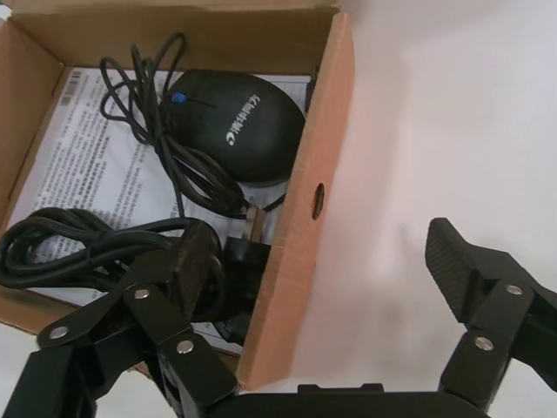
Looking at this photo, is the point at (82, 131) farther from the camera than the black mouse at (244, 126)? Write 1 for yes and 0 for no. 1
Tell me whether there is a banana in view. No, there isn't.
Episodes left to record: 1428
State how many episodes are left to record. 1428 episodes
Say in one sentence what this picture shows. A black robot gripper is positioned over an open cardboard box that holds a black computer mouse and coiled black cables.
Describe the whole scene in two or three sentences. An open brown cardboard box sits on a white surface, with a black mouse, bundled black cables and printed white paper inside it. A black gripper reaches in from the bottom of the view, with one finger over the box and the other over the bare surface to its right.
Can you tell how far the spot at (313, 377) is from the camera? about 192 millimeters
